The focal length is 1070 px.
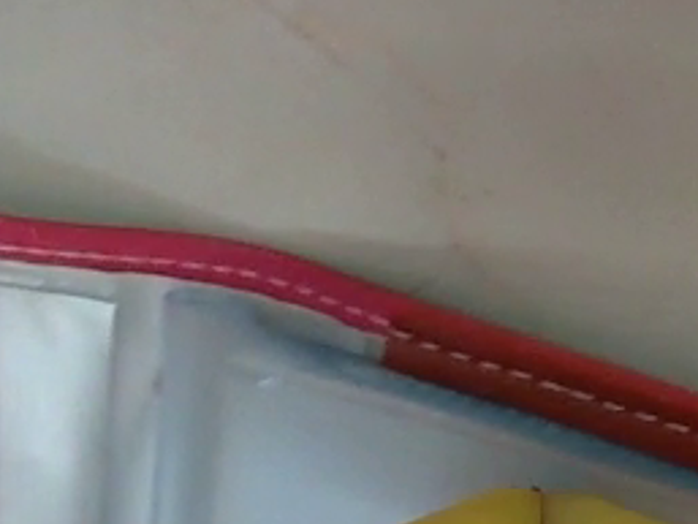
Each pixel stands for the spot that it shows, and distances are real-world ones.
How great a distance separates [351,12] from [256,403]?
4.2 cm

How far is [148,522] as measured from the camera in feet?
0.408

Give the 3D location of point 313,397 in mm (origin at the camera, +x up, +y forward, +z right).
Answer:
(-14, 112, -3)

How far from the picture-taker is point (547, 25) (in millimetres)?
95

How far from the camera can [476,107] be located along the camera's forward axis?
100 mm

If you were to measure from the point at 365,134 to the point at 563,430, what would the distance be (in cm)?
3.5

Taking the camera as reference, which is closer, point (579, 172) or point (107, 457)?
point (579, 172)

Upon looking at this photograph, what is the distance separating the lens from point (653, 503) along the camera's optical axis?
0.345 ft

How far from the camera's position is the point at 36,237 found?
11.5cm

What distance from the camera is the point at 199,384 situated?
11.6 centimetres

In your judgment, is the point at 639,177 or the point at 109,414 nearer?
the point at 639,177

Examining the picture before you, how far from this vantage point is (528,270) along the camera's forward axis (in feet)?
0.345

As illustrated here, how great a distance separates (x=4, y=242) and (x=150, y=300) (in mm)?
16

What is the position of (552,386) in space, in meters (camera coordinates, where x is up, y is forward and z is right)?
(-0.012, 0.106, 0.020)

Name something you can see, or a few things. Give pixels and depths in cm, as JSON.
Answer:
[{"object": "card holder", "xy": [487, 422], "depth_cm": 10.8}]

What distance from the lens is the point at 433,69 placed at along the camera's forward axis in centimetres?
9.9
